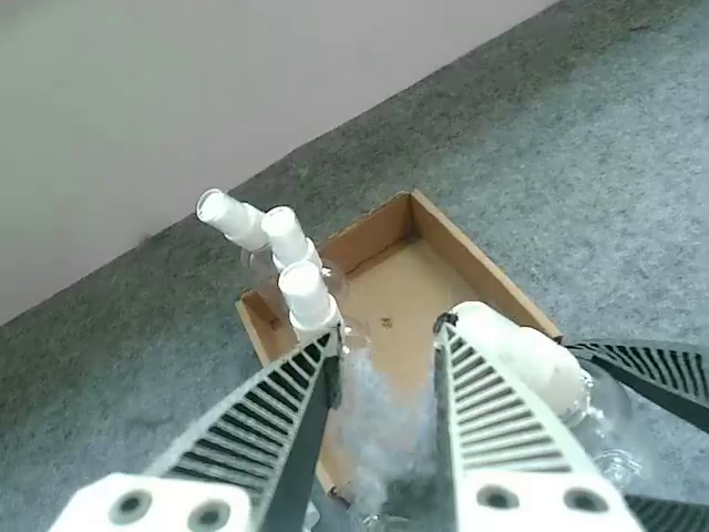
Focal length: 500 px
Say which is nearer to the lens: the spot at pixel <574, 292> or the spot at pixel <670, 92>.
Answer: the spot at pixel <574, 292>
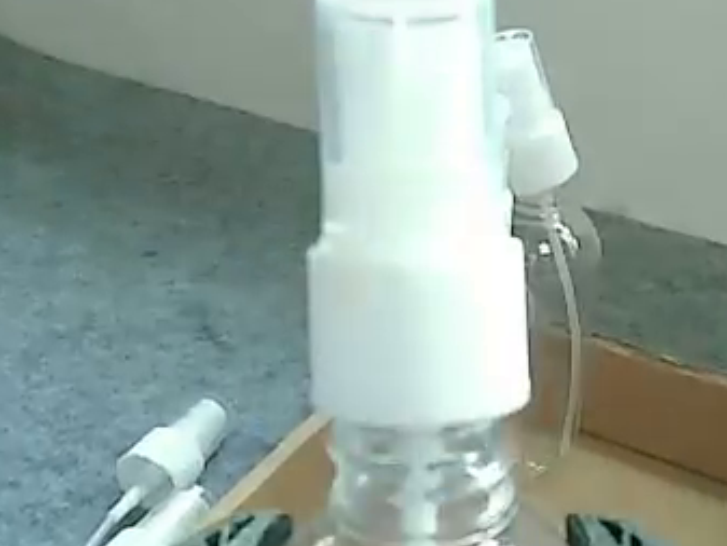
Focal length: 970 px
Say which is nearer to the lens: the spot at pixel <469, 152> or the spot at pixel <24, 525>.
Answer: the spot at pixel <469, 152>
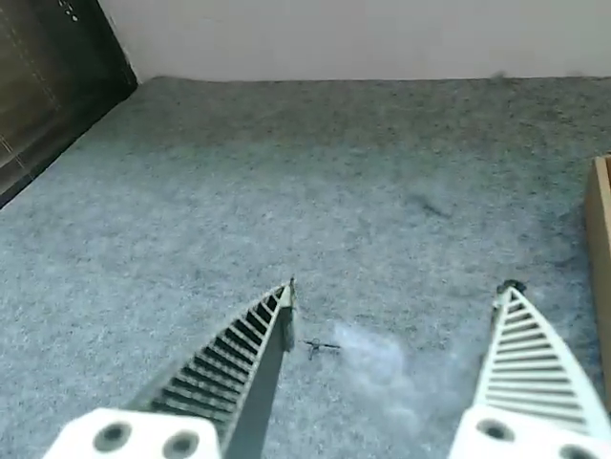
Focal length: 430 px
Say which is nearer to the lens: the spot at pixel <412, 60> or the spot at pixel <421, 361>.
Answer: the spot at pixel <421, 361>
